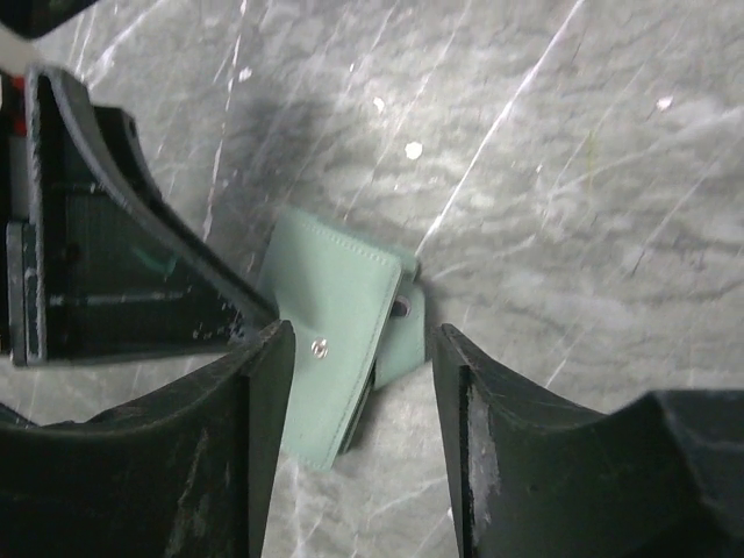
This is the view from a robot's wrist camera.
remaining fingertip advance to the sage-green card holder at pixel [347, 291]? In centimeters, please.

4.1 centimeters more.

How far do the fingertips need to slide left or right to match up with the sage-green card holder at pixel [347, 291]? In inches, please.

From here, 0.5 inches left.

